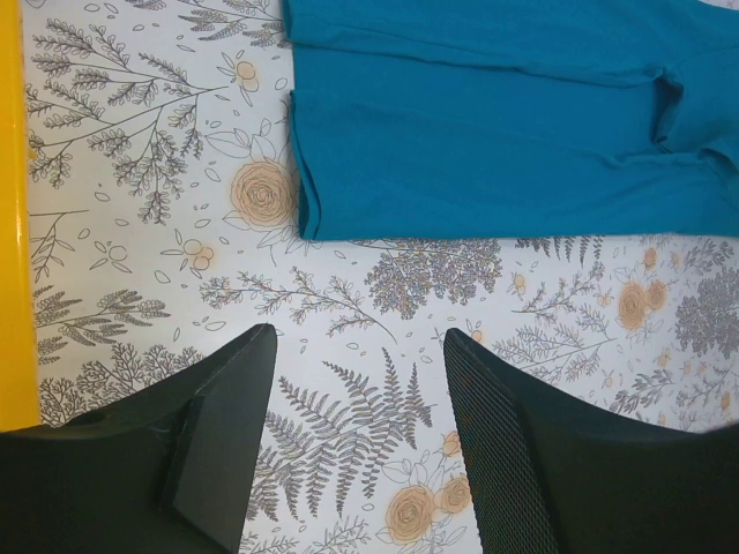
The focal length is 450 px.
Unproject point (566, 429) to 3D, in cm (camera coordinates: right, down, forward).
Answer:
(3.0, 2.2, 6.6)

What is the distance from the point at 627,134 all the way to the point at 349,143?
0.299 m

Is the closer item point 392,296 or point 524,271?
point 392,296

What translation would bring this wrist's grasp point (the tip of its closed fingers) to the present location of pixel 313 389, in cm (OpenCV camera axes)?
(-2.8, 4.9, 13.1)

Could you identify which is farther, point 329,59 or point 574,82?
point 574,82

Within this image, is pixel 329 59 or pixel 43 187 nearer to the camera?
pixel 43 187

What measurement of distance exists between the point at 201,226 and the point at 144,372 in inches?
3.27

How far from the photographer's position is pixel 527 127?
0.360 meters

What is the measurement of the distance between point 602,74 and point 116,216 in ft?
1.337

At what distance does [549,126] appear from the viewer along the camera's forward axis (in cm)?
37.2

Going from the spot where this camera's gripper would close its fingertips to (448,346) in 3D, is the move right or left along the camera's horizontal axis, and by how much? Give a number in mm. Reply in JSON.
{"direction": "right", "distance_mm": 29}

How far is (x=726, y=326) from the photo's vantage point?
0.516 metres

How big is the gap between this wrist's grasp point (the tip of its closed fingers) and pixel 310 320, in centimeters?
13.3

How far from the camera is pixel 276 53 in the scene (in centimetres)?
26.8

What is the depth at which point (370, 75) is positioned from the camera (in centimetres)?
29.5

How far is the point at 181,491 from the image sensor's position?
0.075 m

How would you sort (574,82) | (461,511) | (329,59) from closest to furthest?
(329,59), (461,511), (574,82)

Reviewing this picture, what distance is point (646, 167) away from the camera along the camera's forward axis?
0.430 meters

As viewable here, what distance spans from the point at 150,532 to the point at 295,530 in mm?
236

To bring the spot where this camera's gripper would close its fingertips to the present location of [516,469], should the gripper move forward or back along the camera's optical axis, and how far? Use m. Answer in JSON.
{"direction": "back", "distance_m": 0.072}

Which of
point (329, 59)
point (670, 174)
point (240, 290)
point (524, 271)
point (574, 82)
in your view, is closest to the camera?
point (240, 290)

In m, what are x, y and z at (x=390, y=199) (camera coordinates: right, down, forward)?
(0.019, -0.052, 0.288)

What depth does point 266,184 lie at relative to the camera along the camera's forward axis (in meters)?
0.266

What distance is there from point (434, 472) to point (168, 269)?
227mm

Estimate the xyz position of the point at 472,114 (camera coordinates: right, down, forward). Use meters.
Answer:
(0.083, -0.123, 0.334)

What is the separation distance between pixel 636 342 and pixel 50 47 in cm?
50.3

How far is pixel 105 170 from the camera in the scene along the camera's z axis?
0.227 metres
